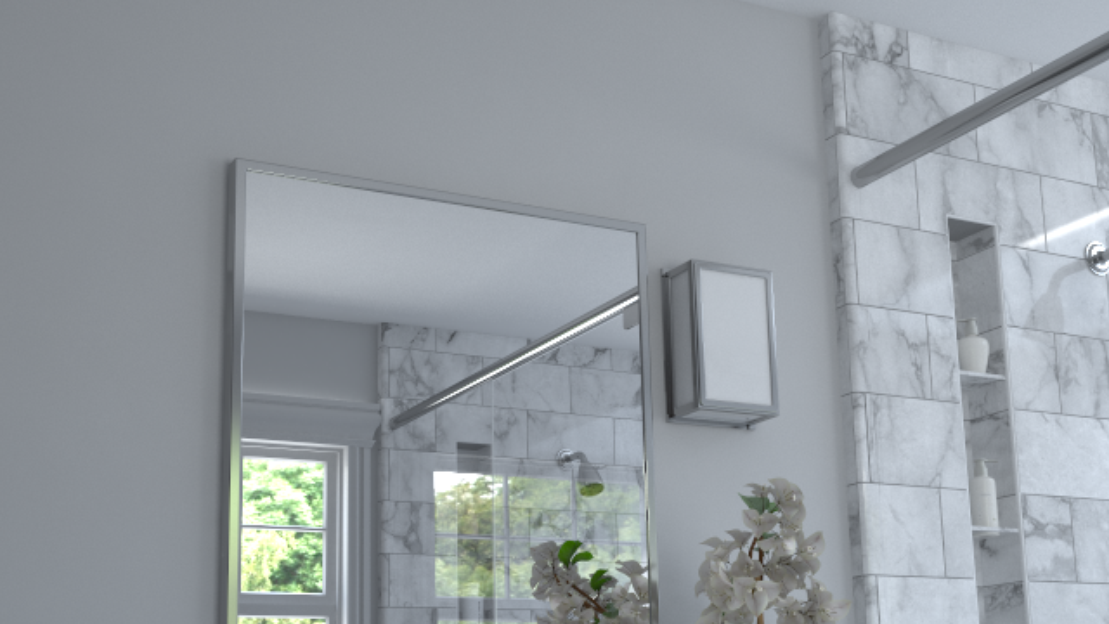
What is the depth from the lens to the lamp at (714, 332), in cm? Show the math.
Opposite edges: (717, 263), (722, 425)
True span across the line of sight ≈ 27.2 cm
Span in the image = √((722 - 717)² + (425 - 263)²) = 162 px
Focal length ≈ 1540 px
Depth = focal length · true span / span in the image = 1540 · 27.2 / 162 = 258.6 cm
